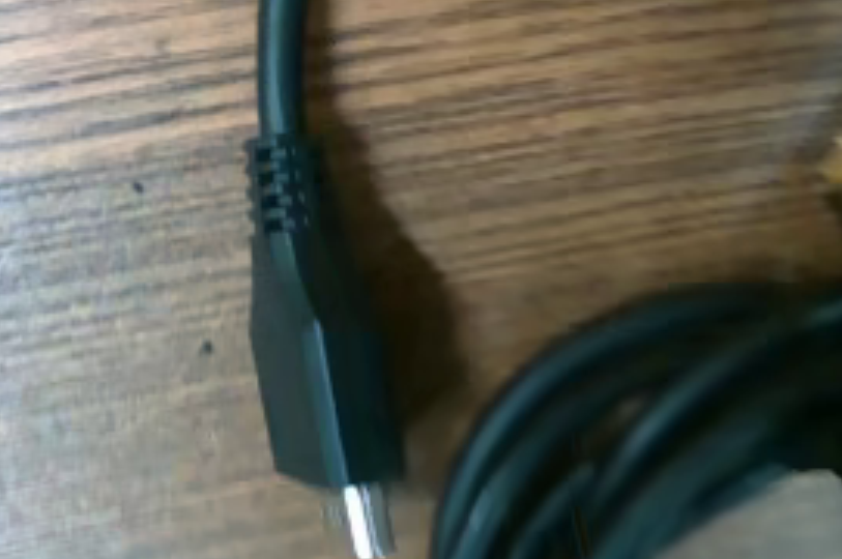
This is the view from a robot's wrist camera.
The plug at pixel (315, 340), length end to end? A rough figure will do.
Approximately 2 inches.
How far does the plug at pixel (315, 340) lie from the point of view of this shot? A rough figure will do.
Somewhere near 5 inches.
